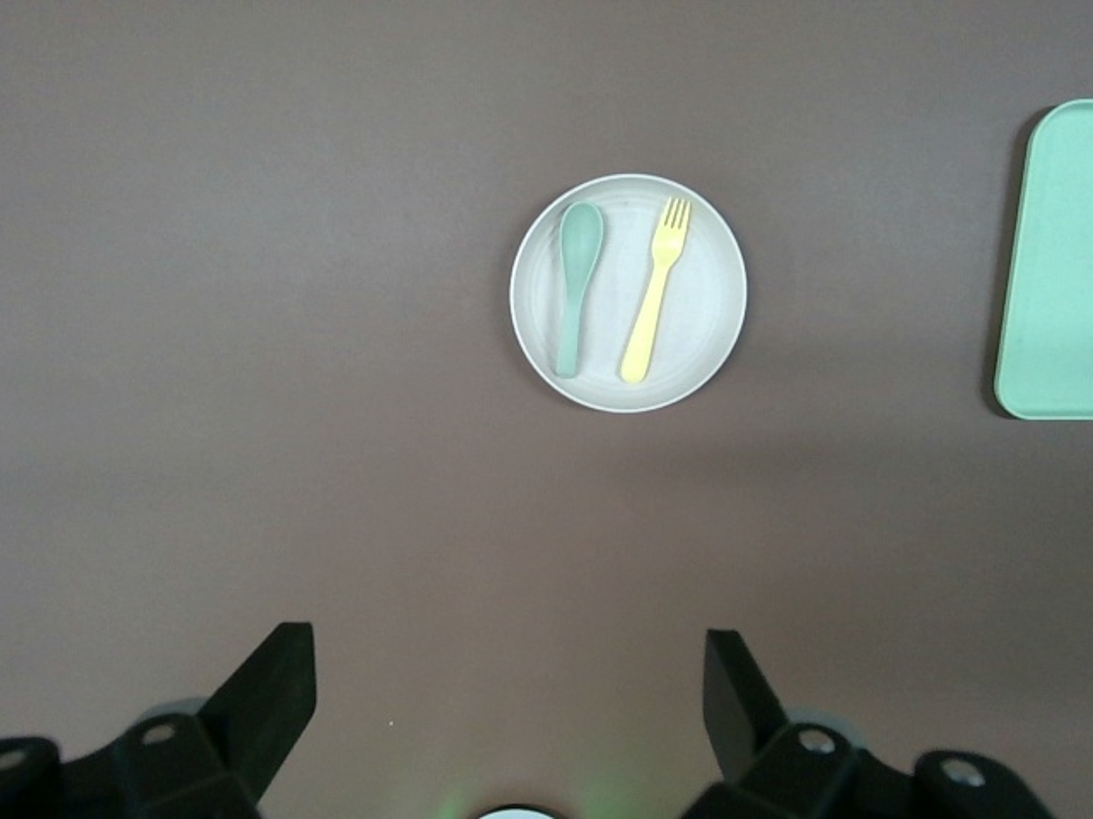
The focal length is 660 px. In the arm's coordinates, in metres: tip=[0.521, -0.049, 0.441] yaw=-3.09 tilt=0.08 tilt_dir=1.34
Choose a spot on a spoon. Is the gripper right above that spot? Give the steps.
Spoon: at (574, 290)
Going straight down, the gripper lands at: (551, 403)
Error right in the picture: about 0.022 m
Error up in the picture: about 0.100 m
Picture right, in the arm's axes = (cos(yaw), sin(yaw)) = (cos(-3.09), sin(-3.09)) = (-0.999, -0.052)
Picture up, in the arm's axes = (-sin(yaw), cos(yaw)) = (0.052, -0.999)
Move = error right * picture right + error up * picture up = 0.022 * (-0.999, -0.052) + 0.100 * (0.052, -0.999) = (-0.017, -0.101) m
Target = tip + move = (0.521, -0.049) + (-0.017, -0.101) = (0.504, -0.150) m
Length of the move = sqrt((-0.017)^2 + (-0.101)^2) = 0.102 m
Lined up (within 0.02 m)? 0.102 >= 0.02, so no
